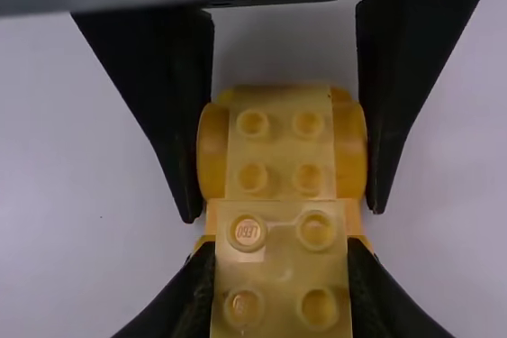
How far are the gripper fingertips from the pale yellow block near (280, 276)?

0.5 in

